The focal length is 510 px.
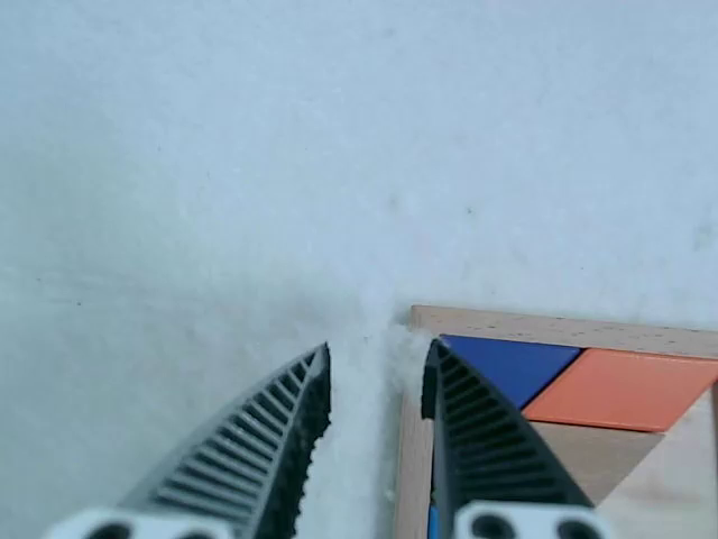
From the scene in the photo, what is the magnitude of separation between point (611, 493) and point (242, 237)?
0.141 meters

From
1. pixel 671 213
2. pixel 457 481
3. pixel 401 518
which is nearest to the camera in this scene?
pixel 457 481

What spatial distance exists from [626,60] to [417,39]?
77mm

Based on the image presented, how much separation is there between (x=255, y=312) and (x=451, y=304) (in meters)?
0.064

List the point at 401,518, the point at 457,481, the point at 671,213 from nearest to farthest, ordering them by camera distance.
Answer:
the point at 457,481 < the point at 401,518 < the point at 671,213

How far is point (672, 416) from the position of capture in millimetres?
157

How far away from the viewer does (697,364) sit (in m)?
0.160

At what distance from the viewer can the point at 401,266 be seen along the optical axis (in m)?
0.170

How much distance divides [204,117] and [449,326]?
110 mm

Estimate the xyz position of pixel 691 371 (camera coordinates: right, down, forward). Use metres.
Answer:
(0.107, 0.034, 0.159)

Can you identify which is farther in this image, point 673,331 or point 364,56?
point 364,56

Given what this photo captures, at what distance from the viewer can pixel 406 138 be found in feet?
0.589

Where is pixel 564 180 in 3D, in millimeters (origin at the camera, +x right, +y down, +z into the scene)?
(76, -29, 178)

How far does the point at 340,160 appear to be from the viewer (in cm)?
17.7

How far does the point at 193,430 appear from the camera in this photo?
0.519ft

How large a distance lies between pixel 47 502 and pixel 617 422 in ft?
0.569

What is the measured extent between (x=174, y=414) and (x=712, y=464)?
17.0 cm

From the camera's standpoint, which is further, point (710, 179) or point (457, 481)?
point (710, 179)

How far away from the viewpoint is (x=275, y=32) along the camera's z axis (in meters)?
0.186

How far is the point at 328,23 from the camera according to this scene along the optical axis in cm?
18.7

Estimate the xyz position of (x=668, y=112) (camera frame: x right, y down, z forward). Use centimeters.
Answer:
(11.6, -5.4, 18.4)

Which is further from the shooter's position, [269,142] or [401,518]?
[269,142]

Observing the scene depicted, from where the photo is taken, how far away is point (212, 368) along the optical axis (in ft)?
0.531
